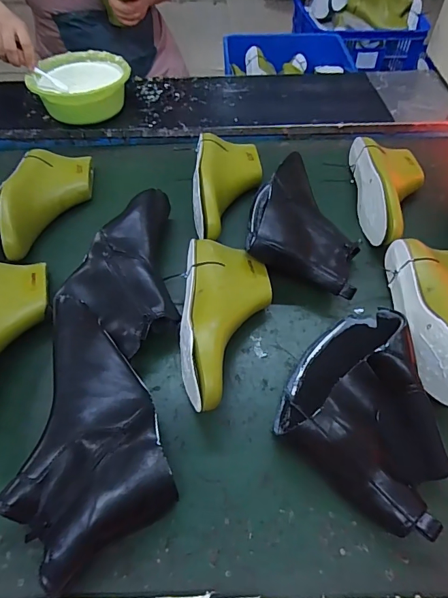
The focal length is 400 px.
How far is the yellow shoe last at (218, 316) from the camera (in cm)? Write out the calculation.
Edge pixels: (216, 242), (199, 413)
Actual size ~ 21.8 cm
Size in the image = sqrt((216 - 199)**2 + (413 - 242)**2) = 172 px
Distance = focal length * actual size / size in the image = 400 * 21.8 / 172 = 50.7 cm
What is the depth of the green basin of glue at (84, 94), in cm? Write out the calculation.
Edge pixels: (24, 77), (129, 77)
Actual size ~ 21.1 cm
Size in the image = 129 - 24 = 105 px
Distance = focal length * actual size / size in the image = 400 * 21.1 / 105 = 80.4 cm
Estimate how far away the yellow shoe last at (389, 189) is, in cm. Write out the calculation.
Edge pixels: (368, 137), (387, 244)
Actual size ~ 18.0 cm
Size in the image = sqrt((387 - 368)**2 + (244 - 137)**2) = 109 px
Distance = focal length * actual size / size in the image = 400 * 18.0 / 109 = 66.1 cm
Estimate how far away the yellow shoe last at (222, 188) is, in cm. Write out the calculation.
Edge pixels: (216, 135), (202, 239)
Actual size ~ 17.1 cm
Size in the image = sqrt((216 - 202)**2 + (239 - 135)**2) = 105 px
Distance = focal length * actual size / size in the image = 400 * 17.1 / 105 = 65.1 cm
